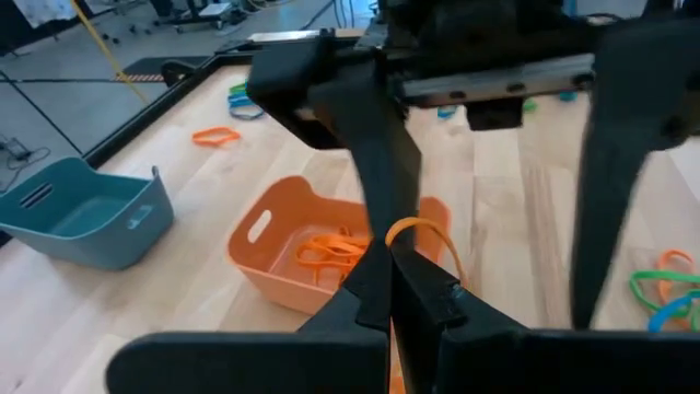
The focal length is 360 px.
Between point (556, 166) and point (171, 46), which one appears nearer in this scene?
point (556, 166)

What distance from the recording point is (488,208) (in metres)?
0.33

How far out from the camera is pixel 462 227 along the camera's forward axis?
1.051ft

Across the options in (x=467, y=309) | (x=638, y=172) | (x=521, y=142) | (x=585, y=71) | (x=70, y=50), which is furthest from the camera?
(x=70, y=50)

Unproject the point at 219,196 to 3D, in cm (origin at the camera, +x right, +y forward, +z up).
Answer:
(-15.1, 40.0, 0.5)

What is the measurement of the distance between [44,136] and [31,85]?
4.568 ft

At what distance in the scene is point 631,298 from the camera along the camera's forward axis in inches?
9.84

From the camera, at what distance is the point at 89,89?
320.1 cm

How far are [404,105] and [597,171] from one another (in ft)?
0.24

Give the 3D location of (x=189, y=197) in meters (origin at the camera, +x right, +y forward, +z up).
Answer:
(-0.187, 0.405, 0.004)

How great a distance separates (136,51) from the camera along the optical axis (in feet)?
12.33

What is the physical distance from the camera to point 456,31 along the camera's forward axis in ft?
0.39

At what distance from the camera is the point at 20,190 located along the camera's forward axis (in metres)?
0.36

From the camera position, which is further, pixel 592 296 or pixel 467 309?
pixel 592 296

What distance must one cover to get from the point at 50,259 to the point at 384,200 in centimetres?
40.1

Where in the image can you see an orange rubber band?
(421, 235)

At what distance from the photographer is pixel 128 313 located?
0.30 m

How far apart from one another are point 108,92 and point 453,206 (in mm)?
3653
